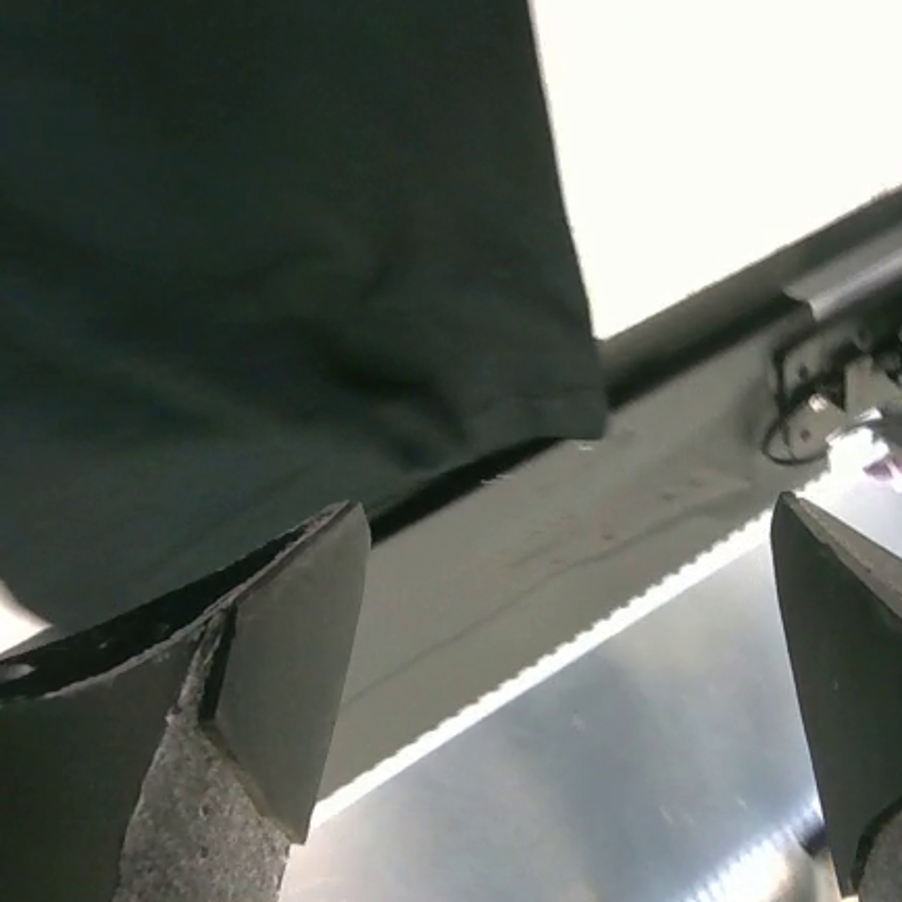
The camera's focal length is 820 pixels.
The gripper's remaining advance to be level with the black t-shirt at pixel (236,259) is 113 mm.
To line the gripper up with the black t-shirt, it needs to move 100 mm to the left.
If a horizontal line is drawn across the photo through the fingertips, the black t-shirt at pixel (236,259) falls above it.
